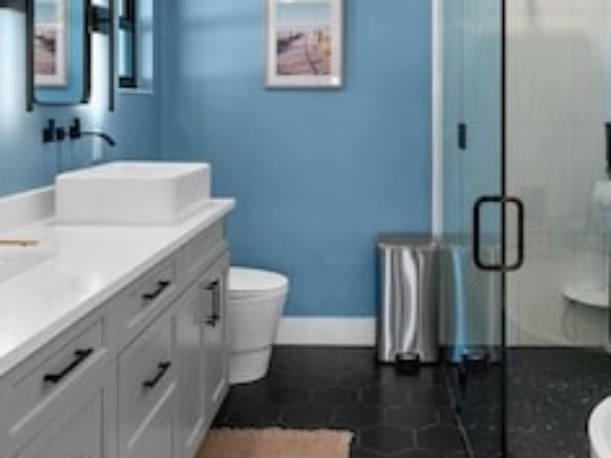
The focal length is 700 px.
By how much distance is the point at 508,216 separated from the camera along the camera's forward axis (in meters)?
2.11

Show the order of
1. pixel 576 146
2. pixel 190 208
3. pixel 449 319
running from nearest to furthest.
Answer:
pixel 576 146
pixel 190 208
pixel 449 319

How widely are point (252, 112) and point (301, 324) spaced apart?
1194mm

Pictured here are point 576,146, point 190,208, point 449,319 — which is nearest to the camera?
point 576,146

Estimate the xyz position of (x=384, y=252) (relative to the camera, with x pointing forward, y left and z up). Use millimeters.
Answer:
(3589, -410, -94)

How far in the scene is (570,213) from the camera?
6.95 feet

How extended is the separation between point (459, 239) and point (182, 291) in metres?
1.26

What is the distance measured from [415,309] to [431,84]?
1.20m

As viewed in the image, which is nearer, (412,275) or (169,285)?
(169,285)

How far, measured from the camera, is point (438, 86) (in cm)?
368

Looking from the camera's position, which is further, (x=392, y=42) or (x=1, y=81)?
(x=392, y=42)

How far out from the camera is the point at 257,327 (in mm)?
3378

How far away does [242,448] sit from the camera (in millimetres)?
2852

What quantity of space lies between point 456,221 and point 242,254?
1.35 meters

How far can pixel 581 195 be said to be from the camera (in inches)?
82.9

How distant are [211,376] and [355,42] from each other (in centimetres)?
193

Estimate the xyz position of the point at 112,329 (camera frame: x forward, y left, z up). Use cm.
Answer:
(178, 45, -22)

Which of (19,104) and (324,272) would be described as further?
(324,272)

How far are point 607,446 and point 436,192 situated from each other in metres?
2.41

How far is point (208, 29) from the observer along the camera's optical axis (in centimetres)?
381

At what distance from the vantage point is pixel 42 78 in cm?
250

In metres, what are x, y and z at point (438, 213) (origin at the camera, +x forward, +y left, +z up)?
(3.81, -0.73, 0.10)

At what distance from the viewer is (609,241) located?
7.06 feet
